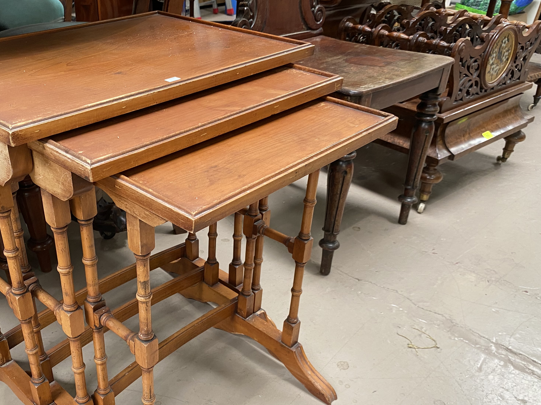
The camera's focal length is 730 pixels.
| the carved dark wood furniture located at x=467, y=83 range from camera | 178.5 cm |
